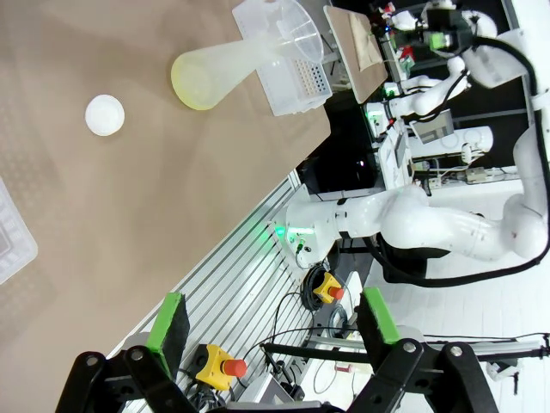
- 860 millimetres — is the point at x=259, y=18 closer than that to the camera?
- yes
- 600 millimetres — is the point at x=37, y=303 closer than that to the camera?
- yes
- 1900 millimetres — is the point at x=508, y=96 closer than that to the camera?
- no
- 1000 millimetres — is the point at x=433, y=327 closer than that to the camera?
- no
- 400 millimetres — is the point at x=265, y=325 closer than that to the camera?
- no
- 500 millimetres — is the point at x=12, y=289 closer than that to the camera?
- yes
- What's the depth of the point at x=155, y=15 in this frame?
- 415 millimetres
